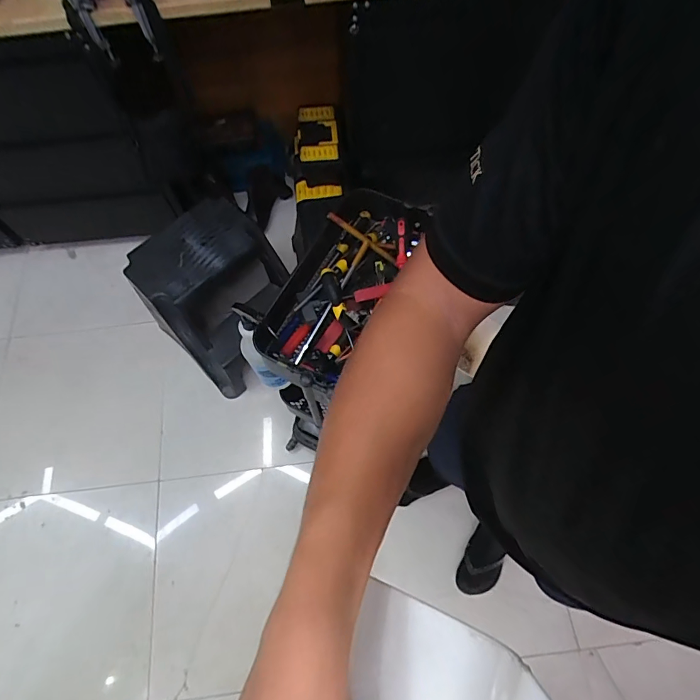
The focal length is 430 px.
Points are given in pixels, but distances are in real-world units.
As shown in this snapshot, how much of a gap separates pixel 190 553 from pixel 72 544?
39.5 centimetres

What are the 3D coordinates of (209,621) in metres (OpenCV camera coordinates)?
(-0.416, 0.801, 1.265)

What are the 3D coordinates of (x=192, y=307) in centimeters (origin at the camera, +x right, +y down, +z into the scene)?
(-49.0, -13.1, 134.8)

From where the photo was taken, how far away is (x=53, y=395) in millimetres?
1519

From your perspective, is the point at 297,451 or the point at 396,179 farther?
the point at 396,179

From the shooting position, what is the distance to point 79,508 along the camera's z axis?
138.6 cm

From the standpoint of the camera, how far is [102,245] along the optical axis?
1769 millimetres

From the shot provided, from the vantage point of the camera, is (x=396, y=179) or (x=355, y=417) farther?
(x=396, y=179)

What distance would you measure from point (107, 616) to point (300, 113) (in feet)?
5.986

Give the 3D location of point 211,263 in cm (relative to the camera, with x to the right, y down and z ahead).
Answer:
(-40.9, -25.6, 128.0)

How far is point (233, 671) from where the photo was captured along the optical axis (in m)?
1.212

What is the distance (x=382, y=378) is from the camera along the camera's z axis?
27.9 centimetres

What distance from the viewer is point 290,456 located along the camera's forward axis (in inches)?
55.24

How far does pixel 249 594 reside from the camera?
130.0cm

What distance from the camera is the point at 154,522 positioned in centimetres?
139.6

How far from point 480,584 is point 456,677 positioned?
1.255m

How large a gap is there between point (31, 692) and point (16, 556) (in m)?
0.376

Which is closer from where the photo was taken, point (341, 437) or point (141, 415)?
point (341, 437)

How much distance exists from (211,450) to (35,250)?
116.0 cm

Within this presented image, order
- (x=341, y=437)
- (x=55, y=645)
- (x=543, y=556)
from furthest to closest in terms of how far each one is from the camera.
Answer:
(x=55, y=645), (x=543, y=556), (x=341, y=437)

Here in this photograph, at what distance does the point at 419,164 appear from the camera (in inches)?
60.94

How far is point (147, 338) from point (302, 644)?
155.9 cm

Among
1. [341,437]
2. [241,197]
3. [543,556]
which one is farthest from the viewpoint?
[241,197]
